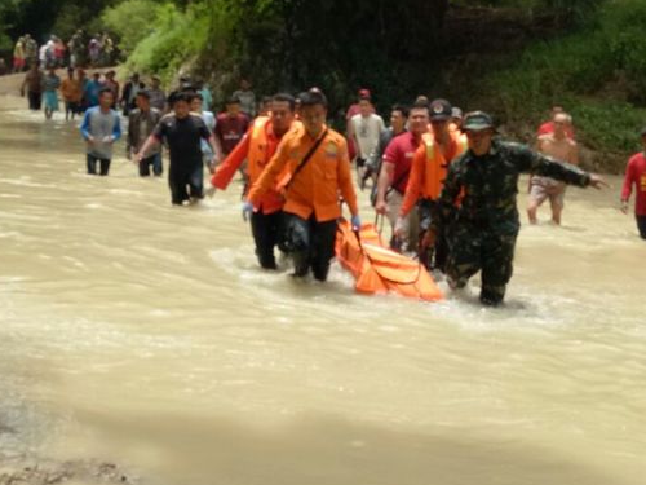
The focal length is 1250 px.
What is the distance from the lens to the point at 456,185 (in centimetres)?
948

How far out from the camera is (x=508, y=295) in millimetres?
10524

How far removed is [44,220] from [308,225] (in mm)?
4248

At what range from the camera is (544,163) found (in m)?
9.20

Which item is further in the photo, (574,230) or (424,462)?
(574,230)

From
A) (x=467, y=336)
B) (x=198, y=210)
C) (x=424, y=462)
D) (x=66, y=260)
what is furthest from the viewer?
(x=198, y=210)

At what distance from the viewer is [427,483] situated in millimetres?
5530

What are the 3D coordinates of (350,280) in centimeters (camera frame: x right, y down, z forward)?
(23, 31, 1038)

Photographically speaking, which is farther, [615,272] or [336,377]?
[615,272]

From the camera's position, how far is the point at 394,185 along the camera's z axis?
11866mm

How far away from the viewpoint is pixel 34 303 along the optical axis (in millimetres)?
8811

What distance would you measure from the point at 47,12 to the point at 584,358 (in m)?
49.8

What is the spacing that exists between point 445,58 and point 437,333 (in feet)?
61.4

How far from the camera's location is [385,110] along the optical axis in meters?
25.3

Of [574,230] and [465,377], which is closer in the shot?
[465,377]

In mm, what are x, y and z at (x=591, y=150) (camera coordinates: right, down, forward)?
(4760, -1629, 22210)

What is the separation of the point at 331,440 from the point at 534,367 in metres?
2.31

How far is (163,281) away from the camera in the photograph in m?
10.2

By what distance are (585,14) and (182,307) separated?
18.2 m

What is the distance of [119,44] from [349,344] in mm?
37496

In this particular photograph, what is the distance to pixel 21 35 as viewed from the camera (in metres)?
55.0

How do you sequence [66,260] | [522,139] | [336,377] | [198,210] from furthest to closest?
[522,139], [198,210], [66,260], [336,377]

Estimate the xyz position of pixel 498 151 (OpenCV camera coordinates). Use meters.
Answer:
(1.31, -0.68, 9.35)
